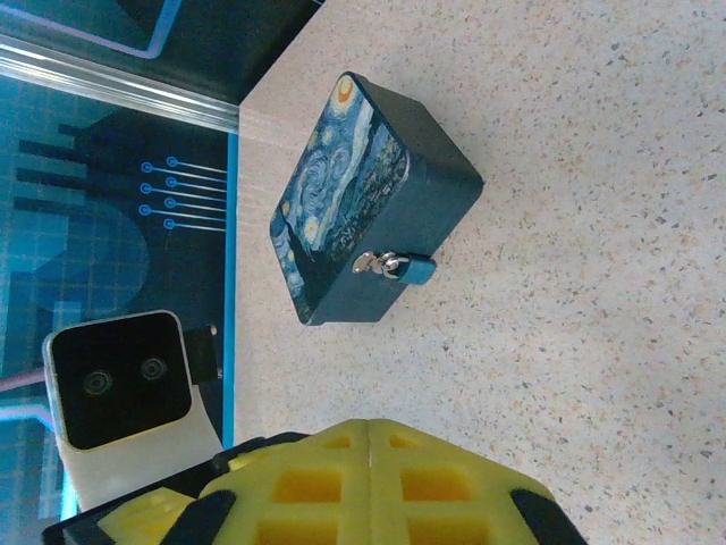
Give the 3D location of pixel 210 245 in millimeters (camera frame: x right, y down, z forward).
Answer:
(-274, -56, 788)

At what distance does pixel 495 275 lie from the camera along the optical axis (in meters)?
0.31

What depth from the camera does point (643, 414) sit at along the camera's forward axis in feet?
0.74

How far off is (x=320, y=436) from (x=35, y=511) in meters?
0.74

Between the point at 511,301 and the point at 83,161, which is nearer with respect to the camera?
the point at 511,301

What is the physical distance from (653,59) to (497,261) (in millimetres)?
143

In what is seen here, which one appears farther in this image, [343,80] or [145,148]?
[145,148]

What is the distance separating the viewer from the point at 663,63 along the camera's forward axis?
0.23 m

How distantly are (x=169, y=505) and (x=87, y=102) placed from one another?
0.78m

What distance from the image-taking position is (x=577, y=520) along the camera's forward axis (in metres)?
0.25

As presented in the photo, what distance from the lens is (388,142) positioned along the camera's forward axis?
0.29 m

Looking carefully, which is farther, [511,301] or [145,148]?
[145,148]

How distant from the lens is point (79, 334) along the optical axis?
151mm

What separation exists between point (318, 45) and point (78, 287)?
49.3cm

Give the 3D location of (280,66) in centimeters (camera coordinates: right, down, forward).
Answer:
(-12.2, -30.5, 64.0)

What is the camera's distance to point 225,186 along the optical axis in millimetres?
818

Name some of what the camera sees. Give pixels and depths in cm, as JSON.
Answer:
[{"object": "speckled table", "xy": [590, 227], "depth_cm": 25.7}, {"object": "padlock", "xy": [403, 269], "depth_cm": 34.5}, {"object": "blue swirl-painted tin", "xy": [342, 187], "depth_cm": 33.7}]

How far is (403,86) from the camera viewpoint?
0.41 m
